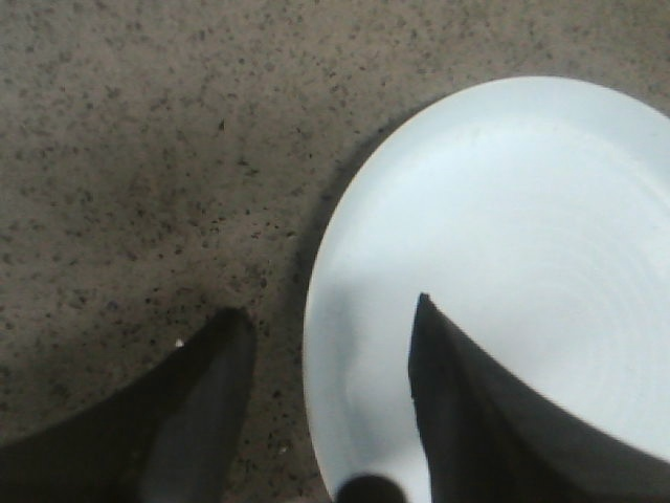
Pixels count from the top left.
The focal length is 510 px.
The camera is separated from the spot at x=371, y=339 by one hundred sixty-six millimetres.
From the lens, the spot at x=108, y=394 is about one hundred forty-eight millimetres away.
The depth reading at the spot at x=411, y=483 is one hundred sixty-one millimetres.
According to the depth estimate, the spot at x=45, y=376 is one hundred forty-five millimetres from the camera.
